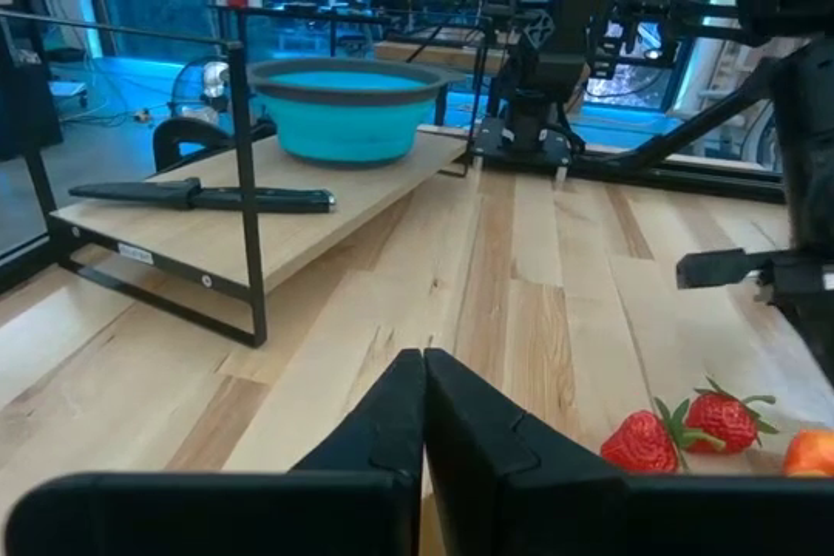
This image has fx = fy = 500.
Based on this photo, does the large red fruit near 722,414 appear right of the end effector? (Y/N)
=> Y
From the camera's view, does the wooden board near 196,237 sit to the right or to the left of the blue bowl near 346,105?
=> left
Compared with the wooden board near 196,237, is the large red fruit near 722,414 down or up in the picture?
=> down
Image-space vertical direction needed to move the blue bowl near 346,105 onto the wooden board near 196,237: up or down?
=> down
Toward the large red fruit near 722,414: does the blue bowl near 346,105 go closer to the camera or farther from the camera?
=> closer
